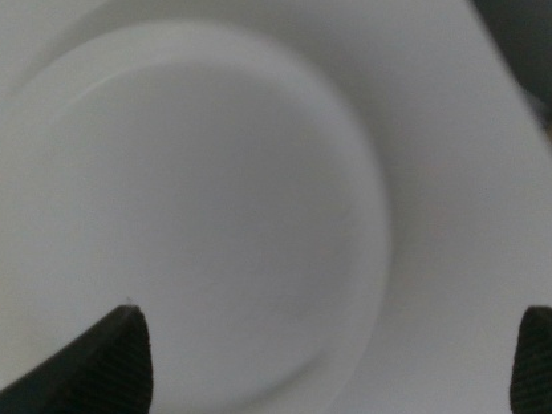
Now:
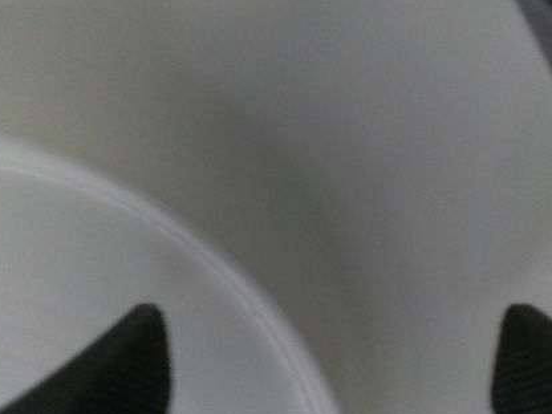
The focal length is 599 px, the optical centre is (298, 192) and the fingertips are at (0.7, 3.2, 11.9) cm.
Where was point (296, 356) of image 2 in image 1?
[365, 177]
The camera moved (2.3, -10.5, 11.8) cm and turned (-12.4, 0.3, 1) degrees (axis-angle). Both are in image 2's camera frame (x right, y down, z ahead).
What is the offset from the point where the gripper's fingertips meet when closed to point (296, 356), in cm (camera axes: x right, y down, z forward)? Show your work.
Match in image 1: (365, 177)
Lens distortion: small
Corrected for the turn = (365, 177) rotated by (12.4, -0.3, -1) degrees = (362, 43)
Parallax in y = 43 - 356 = -313 px
Pixels from centre = 43 - 192 = -149 px
Depth = (focal length · move down - pixels from centre · move ahead) / parallax = (599 · (-10.5) - (-149) · 11.8) / (-313) = (-6289.5 - (-1758.2)) / (-313) = -4531.3 / (-313) = 14.5 cm
Right of the camera = (x - centre x) · depth / focal length = (296 - 298) · 14.5 / 599 = 0.0 cm
Down from the camera = (y - centre y) · depth / focal length = (356 - 192) · 14.5 / 599 = 4.0 cm
From the fingertips = (right, down, depth) - fingertips = (0.0, 4.0, 14.5) - (0.7, 3.2, 11.9) = (-0.7, 0.8, 2.6) cm
If I closed now, would that point be between the fingertips? no
